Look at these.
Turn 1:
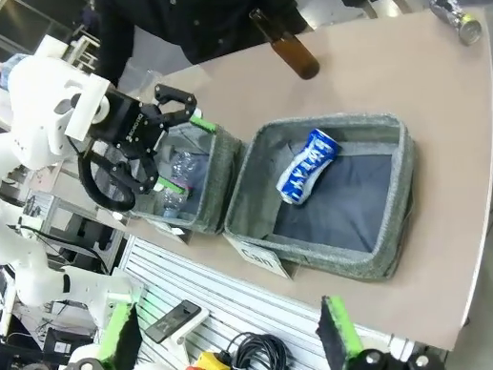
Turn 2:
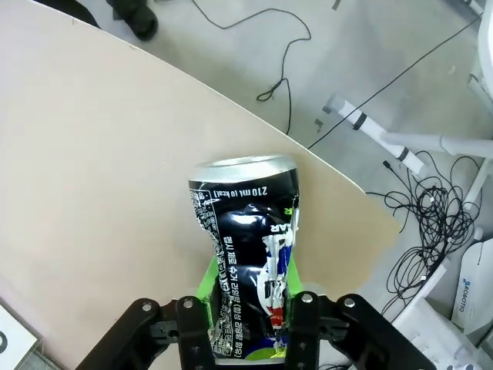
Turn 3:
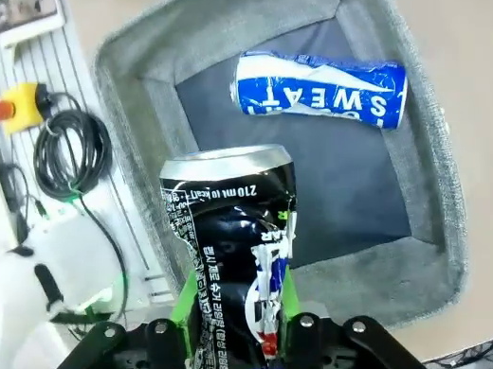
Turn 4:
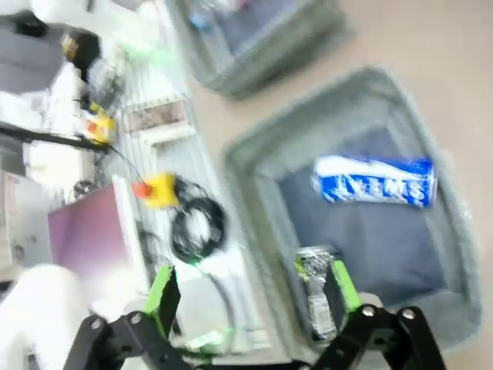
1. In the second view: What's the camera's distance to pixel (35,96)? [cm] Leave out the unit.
15.7
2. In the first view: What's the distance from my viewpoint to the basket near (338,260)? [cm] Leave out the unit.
43.1
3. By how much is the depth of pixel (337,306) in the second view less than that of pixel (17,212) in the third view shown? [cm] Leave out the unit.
46.8
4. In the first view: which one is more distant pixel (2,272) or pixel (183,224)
pixel (2,272)
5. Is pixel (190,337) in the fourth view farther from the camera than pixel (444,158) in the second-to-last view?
yes
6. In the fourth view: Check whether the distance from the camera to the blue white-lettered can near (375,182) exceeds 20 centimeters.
yes
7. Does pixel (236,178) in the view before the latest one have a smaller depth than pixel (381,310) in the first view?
yes
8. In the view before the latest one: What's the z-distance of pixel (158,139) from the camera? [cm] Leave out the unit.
30.4
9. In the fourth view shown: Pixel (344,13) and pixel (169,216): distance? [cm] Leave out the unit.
58.7
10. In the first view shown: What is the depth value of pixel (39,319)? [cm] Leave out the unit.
223.8
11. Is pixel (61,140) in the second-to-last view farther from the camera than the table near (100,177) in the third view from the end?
yes
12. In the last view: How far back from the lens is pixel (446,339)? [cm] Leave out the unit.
19.6
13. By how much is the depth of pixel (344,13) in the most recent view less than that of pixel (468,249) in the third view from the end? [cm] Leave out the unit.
71.8
